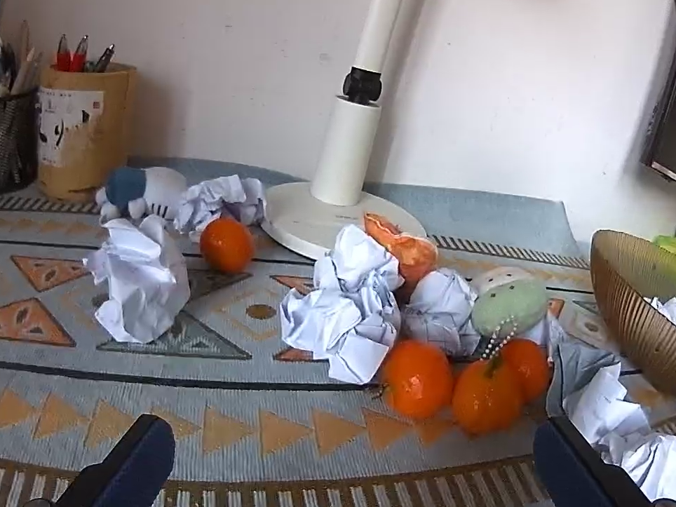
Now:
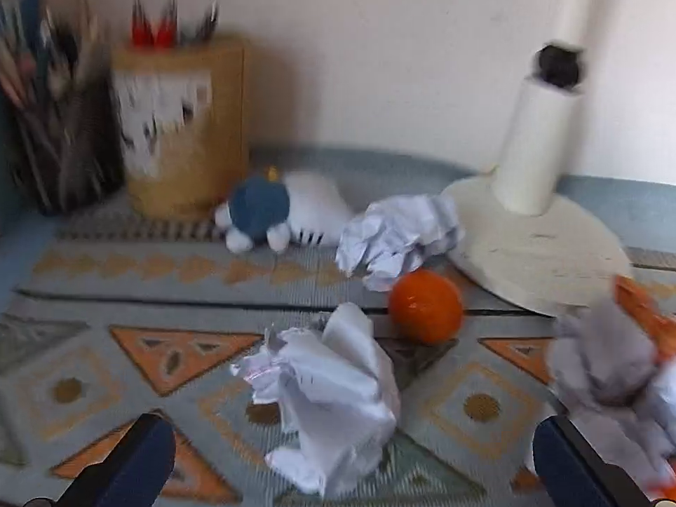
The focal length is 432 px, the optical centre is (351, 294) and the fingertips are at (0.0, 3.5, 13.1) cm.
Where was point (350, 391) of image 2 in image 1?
[145, 255]
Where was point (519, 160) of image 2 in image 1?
[327, 161]
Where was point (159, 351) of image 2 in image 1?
[42, 269]
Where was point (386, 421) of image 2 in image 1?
[170, 285]
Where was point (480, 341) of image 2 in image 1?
[272, 276]
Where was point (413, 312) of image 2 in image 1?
[214, 246]
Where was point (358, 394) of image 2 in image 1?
[149, 257]
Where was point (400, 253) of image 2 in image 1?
[215, 212]
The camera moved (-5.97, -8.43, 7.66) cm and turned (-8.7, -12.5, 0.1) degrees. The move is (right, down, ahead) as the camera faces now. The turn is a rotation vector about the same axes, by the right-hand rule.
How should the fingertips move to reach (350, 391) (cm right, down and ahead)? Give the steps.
Same point in image 1: (145, 255)
Lens distortion: noticeable, but triangulation still works here
Corrected for the turn = (145, 255) rotated by (8.7, 12.5, -0.1) degrees = (248, 193)
Disparity in y = 193 - 391 = -198 px
Pixels from centre = 193 - 294 = -101 px
Depth = (focal length * move down - pixels from centre * move ahead) / disparity = (432 * (-8.43) - (-101) * 7.66) / (-198) = (-3641.76 - (-773.66)) / (-198) = -2868.1 / (-198) = 14.5 cm
Right of the camera = (x - centre x) * depth / focal length = (350 - 351) * 14.5 / 432 = 0.0 cm
Down from the camera = (y - centre y) * depth / focal length = (391 - 294) * 14.5 / 432 = 3.3 cm
From the fingertips = (right, down, depth) - fingertips = (0.0, 3.3, 14.5) - (0.0, 3.5, 13.1) = (0.0, -0.2, 1.4) cm
Between the fingers? maybe
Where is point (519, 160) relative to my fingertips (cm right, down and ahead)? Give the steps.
Same point in image 1: (327, 161)
Lens distortion: too large to triangulate
Depth by eye: about 28.3 cm
Right of the camera: about 12.1 cm
Down from the camera: about -9.6 cm
From the fingertips = (right, down, depth) - fingertips = (12.1, -9.6, 28.3) - (0.0, 3.5, 13.1) = (12.1, -13.1, 15.2) cm
Between the fingers? no
